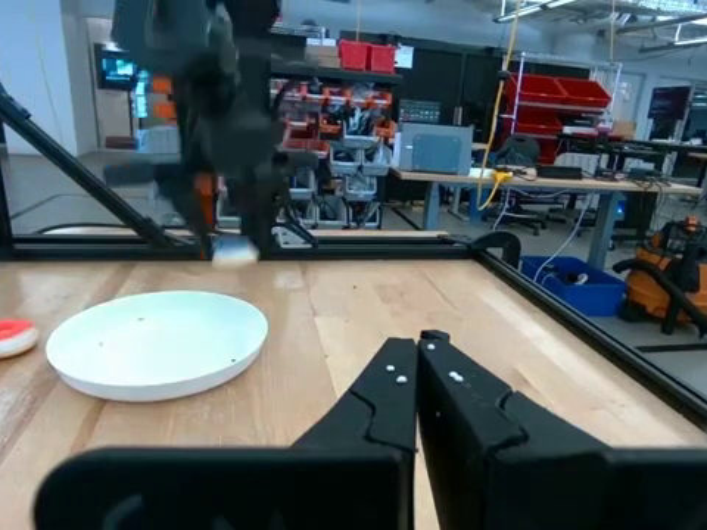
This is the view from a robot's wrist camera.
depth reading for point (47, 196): 3.54 m
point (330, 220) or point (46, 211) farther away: point (46, 211)
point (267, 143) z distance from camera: 0.39 m
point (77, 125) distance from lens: 4.36 m
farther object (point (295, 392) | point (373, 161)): point (373, 161)
